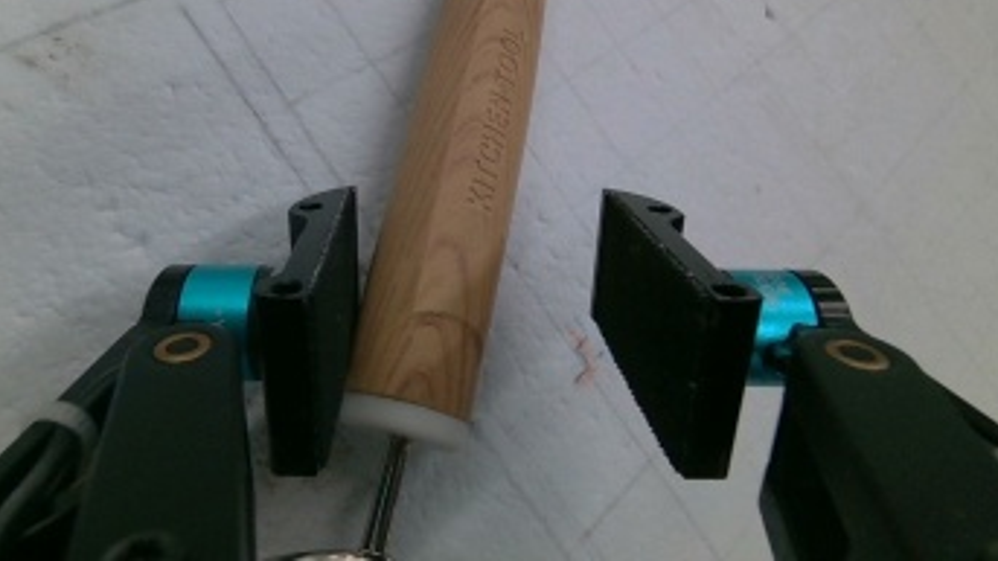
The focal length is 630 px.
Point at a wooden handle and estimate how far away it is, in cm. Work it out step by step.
Position in the image: (464, 155)
Edge pixels: (408, 141), (519, 164)
Apparent span = sqrt((519 - 408)^2 + (164 - 141)^2) = 113 px
Actual span: about 2.0 cm
Depth = focal length * actual span / apparent span = 630 * 2.0 / 113 = 11.2 cm
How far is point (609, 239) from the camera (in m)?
0.10
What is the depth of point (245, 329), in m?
0.07
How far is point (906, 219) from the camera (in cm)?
17.4
